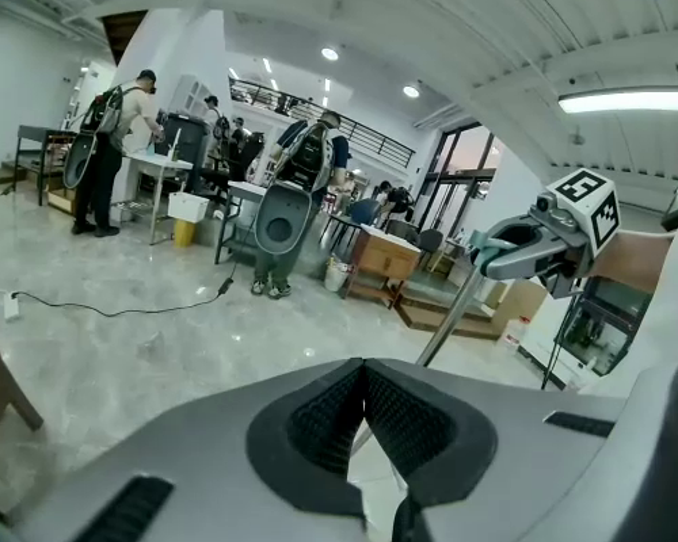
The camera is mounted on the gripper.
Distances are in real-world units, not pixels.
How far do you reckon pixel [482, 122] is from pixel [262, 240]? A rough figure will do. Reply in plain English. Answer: A straight line from pixel [482, 122] to pixel [262, 240] would be 10 feet long.
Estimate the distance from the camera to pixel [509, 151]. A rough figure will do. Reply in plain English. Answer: The estimated depth of pixel [509, 151] from the camera is 10 feet.
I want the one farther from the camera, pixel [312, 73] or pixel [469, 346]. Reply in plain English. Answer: Given pixel [312, 73] and pixel [469, 346], the farther one from the lens is pixel [312, 73].
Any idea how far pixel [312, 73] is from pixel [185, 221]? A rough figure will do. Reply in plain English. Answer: The segment joining pixel [312, 73] and pixel [185, 221] has a length of 23 feet.
